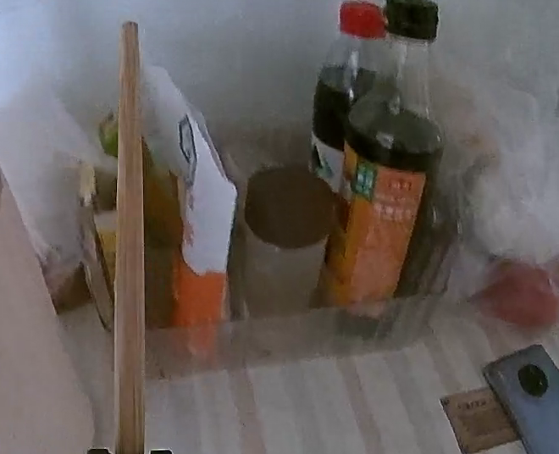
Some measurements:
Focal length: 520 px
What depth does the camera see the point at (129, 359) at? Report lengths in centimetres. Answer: 12.6 centimetres
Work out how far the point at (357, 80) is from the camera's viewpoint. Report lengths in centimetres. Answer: 34.9 centimetres
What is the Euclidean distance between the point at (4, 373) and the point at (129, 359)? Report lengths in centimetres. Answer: 11.1 centimetres
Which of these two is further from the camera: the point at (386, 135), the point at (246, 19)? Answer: the point at (246, 19)
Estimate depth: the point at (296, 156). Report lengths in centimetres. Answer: 44.7 centimetres
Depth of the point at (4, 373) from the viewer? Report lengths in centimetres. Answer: 19.7 centimetres
